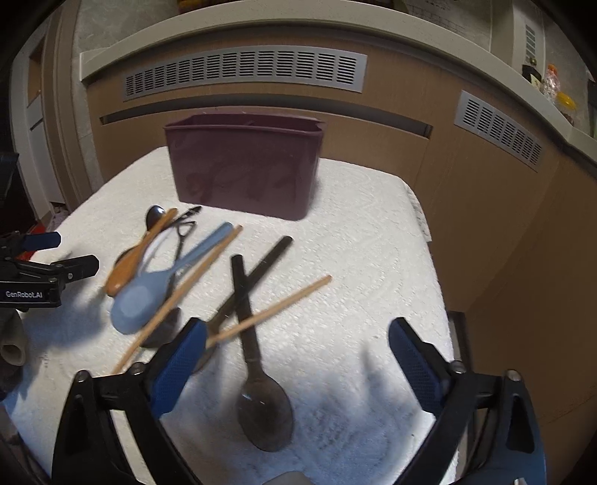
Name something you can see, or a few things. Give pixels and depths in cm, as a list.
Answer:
- maroon caddy [243, 164]: 22.4 cm
- chopstick [269, 312]: 16.4 cm
- white-clothed counter [366, 269]: 21.7 cm
- dark spoon [258, 358]: 13.9 cm

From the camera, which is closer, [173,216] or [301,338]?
[301,338]

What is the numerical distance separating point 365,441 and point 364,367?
5.6 centimetres

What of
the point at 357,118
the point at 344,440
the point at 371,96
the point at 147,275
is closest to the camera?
the point at 344,440

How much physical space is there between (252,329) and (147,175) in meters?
0.360

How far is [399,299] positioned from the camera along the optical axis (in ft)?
0.633

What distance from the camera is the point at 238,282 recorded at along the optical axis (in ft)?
0.614

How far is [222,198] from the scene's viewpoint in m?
0.259

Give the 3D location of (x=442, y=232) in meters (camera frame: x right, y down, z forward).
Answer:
(0.360, -0.050, 0.486)

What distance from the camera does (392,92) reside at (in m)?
0.318

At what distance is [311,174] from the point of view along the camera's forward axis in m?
0.229

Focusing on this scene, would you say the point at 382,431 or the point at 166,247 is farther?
the point at 166,247

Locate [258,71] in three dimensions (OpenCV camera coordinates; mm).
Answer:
(-73, -347, 334)

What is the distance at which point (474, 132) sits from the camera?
1.024ft

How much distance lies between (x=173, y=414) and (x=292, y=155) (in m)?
0.237

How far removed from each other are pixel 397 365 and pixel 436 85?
45.7 centimetres

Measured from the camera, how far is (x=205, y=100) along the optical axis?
389mm

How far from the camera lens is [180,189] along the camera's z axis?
0.262 metres
